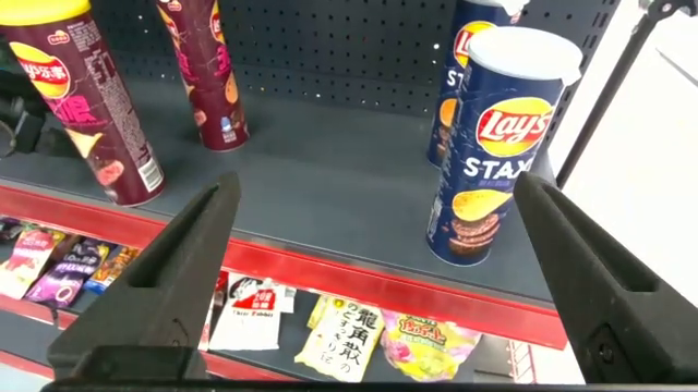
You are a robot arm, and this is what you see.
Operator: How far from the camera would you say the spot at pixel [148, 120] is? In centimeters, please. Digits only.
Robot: 57.1
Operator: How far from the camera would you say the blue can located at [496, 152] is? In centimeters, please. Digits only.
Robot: 25.5
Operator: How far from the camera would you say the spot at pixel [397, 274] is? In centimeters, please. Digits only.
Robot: 35.0
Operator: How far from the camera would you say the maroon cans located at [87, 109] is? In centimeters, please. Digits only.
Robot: 33.1
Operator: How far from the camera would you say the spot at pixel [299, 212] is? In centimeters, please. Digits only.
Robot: 41.1
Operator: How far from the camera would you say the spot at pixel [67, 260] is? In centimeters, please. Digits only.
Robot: 84.4
